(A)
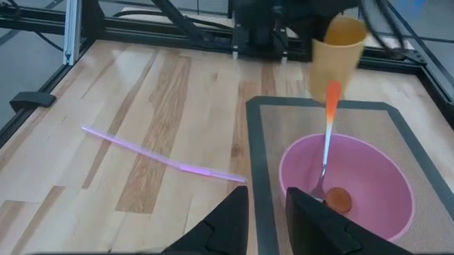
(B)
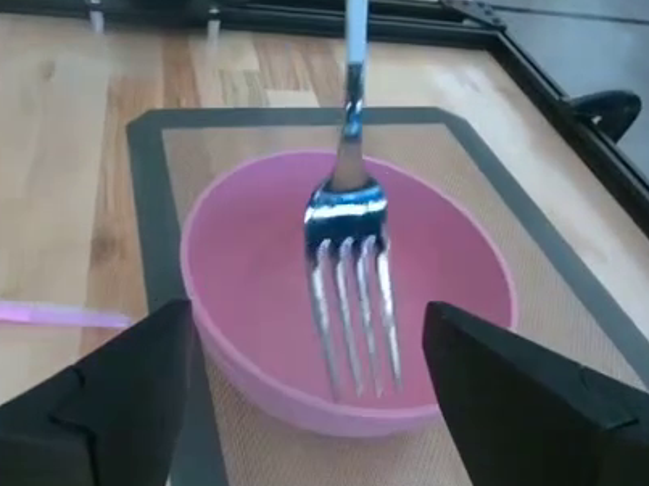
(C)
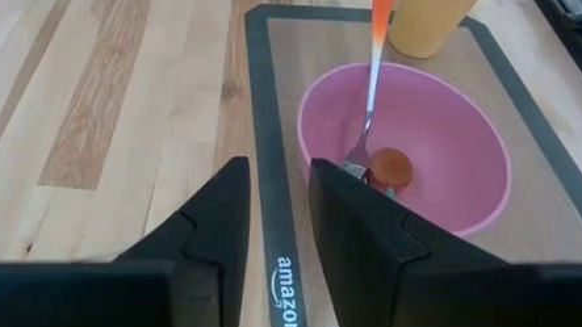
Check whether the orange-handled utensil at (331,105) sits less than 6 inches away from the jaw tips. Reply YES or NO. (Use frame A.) NO
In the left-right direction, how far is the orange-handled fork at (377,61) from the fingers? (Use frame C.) 3.9 inches right
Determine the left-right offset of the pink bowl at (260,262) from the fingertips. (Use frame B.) 0.5 inches left
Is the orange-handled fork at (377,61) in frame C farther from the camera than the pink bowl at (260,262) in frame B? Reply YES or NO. YES
